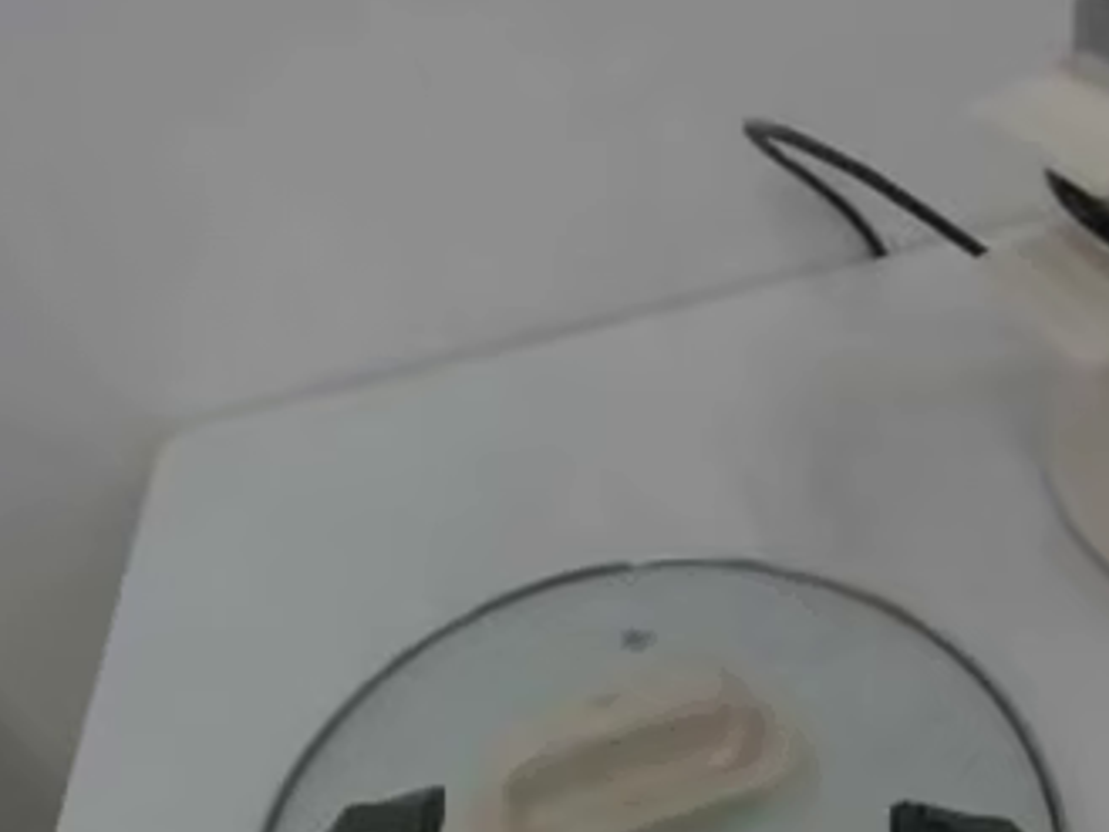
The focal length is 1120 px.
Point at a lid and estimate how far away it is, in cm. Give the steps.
Location: (797, 712)
Edge pixels: (318, 737), (1029, 737)
Size in pixels = 1029 − 318 = 711 px
Actual size ≈ 27.1 cm
Depth = focal length × actual size ÷ size in pixels = 1120 × 27.1 ÷ 711 = 42.7 cm
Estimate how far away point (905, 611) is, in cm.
44.0
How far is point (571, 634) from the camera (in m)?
0.465
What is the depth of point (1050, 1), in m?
0.633
